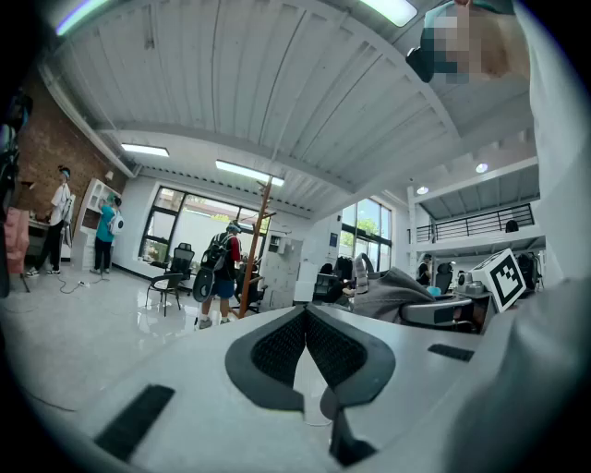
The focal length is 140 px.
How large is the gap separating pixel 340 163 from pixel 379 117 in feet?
3.326

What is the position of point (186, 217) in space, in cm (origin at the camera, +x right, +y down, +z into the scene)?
(-323.6, -54.1, 335.0)

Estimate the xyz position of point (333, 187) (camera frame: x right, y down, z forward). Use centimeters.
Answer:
(65.5, -92.8, 249.9)

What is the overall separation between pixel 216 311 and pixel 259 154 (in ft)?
9.523

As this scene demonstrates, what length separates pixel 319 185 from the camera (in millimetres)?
2925

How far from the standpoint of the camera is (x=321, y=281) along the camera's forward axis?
4.143 m

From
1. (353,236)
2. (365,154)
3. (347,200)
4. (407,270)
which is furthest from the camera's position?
(407,270)

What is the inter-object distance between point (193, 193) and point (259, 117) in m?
3.222

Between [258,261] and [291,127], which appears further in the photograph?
[258,261]

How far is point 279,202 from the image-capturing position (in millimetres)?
4029

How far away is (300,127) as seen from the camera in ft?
5.284

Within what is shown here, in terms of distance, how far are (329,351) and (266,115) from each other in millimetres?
2212

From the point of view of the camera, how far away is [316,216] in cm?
411.7

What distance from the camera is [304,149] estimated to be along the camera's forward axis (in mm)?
1997

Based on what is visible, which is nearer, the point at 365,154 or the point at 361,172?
the point at 365,154

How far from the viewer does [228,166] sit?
204.0 centimetres

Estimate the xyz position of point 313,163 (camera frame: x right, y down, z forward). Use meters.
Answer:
(0.257, -1.282, 2.296)

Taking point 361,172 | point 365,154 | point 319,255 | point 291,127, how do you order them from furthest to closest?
point 319,255, point 361,172, point 365,154, point 291,127

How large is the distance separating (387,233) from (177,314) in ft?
26.104

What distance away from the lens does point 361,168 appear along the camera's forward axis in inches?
85.55

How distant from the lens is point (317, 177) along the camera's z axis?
2.328 meters

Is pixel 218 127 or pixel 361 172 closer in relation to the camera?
pixel 218 127

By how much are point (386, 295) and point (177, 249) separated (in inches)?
158.24
